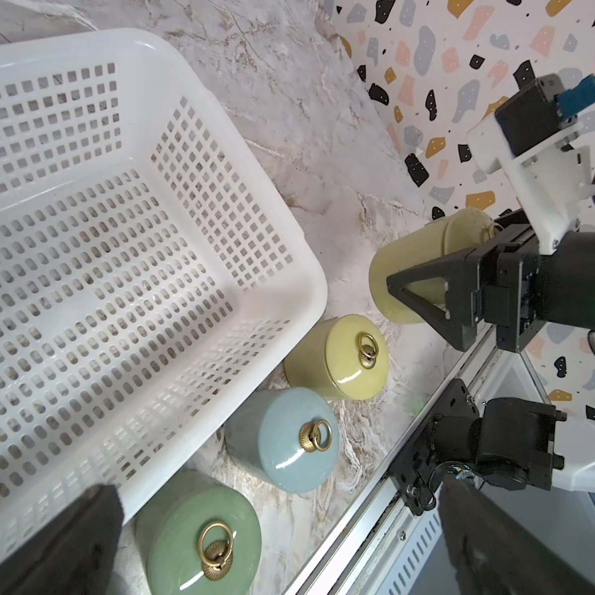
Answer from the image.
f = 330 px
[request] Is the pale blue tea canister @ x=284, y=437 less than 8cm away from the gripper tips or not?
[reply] No.
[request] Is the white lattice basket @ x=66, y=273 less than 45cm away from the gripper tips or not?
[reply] Yes.
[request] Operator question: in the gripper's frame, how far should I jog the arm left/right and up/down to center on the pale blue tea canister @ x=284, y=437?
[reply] 0.3cm to the right, 11.8cm down.
